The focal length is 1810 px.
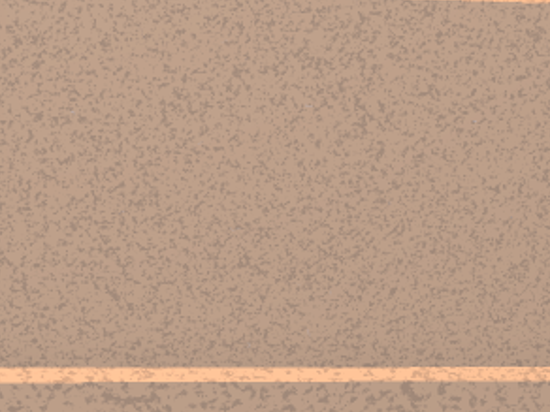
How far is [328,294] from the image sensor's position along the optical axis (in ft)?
2.126

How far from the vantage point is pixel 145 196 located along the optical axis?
2.036ft

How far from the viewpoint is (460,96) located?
0.623 meters

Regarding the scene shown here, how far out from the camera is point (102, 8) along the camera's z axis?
59.0 centimetres

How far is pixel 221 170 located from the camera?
0.621 meters
